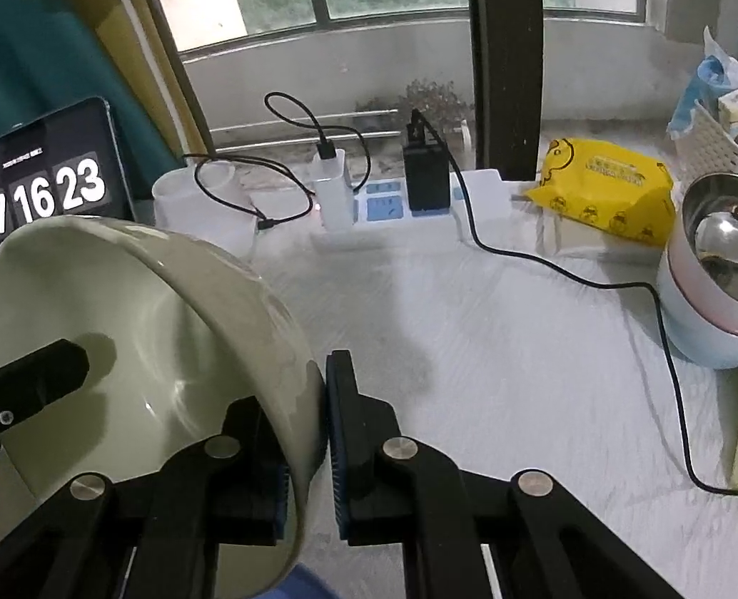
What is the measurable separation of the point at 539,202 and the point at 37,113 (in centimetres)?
56.2

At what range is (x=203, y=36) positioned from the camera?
166.2 centimetres

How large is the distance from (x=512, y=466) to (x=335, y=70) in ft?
5.83

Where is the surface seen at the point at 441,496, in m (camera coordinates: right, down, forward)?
(0.014, 0.035, 0.072)

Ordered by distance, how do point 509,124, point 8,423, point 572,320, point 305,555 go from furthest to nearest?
point 509,124, point 572,320, point 305,555, point 8,423

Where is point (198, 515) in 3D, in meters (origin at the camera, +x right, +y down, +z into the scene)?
(-0.026, 0.037, 0.063)

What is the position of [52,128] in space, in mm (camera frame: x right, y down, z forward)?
(-339, -179, 357)

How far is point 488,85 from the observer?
441 millimetres

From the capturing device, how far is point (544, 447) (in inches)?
10.42

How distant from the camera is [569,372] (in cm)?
29.6

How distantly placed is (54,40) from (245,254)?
296 mm

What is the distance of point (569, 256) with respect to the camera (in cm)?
35.4

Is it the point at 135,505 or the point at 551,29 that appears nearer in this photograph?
the point at 135,505

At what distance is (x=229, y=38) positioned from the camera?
1653 mm

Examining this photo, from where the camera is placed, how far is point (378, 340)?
1.115 feet

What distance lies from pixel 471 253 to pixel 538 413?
0.16 m

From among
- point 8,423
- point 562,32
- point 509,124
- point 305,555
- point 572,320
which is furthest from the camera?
point 562,32

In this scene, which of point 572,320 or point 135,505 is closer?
point 135,505

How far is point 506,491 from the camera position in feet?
0.25

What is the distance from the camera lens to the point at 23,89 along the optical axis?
13.96 inches

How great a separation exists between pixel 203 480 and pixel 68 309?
0.327 ft

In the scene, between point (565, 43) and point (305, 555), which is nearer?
point (305, 555)

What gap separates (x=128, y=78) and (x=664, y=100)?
7.266 feet
